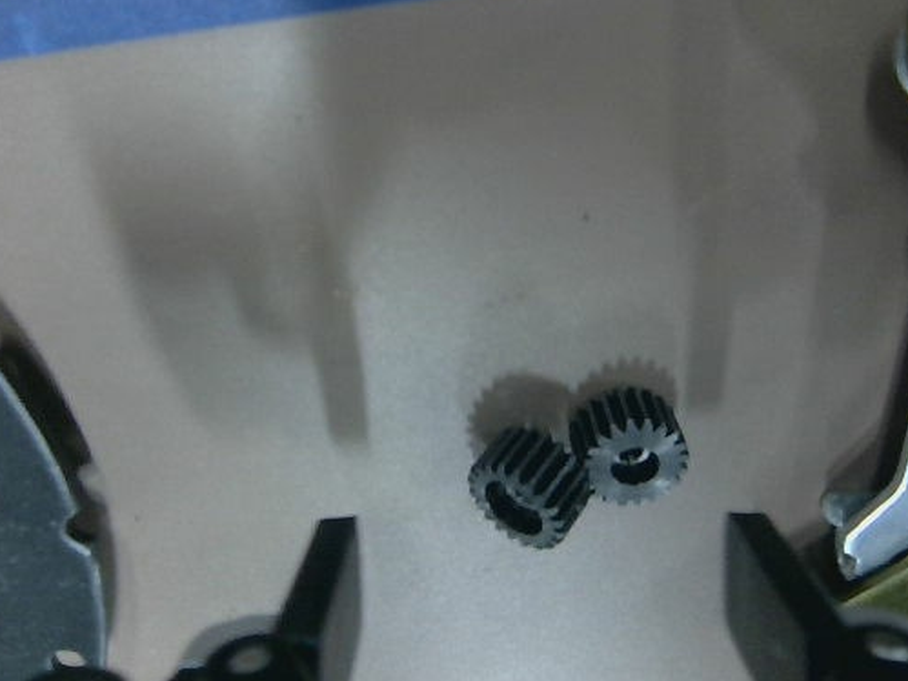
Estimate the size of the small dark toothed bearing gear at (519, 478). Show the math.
Actual span ≈ 2.1 cm
Edge pixels: (486, 452), (573, 520)
Span in pixels = sqrt((573 - 486)^2 + (520 - 452)^2) = 110 px
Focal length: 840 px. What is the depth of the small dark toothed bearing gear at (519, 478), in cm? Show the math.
Distance from the camera = focal length * actual span / span in pixels = 840 * 2.1 / 110 = 16.0 cm
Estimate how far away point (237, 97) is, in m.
0.133
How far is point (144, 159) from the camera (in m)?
0.137
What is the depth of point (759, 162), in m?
0.146
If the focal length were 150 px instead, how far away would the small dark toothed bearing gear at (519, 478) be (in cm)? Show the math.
Distance from the camera = focal length * actual span / span in pixels = 150 * 2.1 / 110 = 2.9 cm
